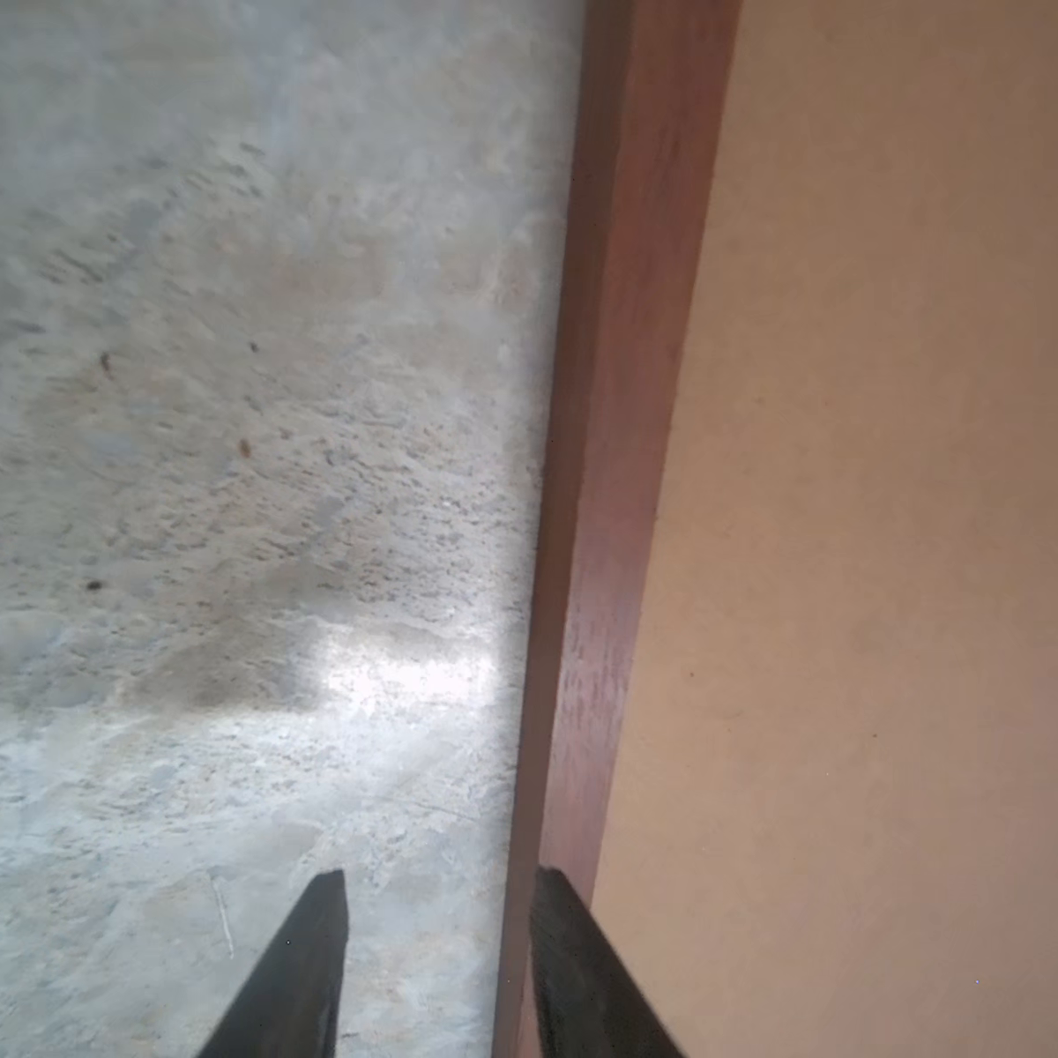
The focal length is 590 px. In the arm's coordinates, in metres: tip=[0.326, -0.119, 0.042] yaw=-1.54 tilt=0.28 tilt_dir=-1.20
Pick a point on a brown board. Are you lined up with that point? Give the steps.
Brown board: at (965, 787)
Where the gripper would land: (395, 754)
Error right in the image ≈ 0.186 m
Error up in the image ≈ -0.051 m
Image right, in the arm's axes = (cos(yaw), sin(yaw)) = (cos(-1.54), sin(-1.54)) = (0.031, -1.000)
Image up, in the arm's axes = (-sin(yaw), cos(yaw)) = (1.000, 0.031)
Move = error right * image right + error up * image up = 0.186 * (0.031, -1.000) + (-0.051) * (1.000, 0.031) = (-0.045, -0.188) m
Target = tip + move = (0.326, -0.119) + (-0.045, -0.188) = (0.281, -0.307) m
Length of the move = sqrt((-0.045)^2 + (-0.188)^2) = 0.193 m
Lined up (within 0.02 m)? 0.193 >= 0.02, so no
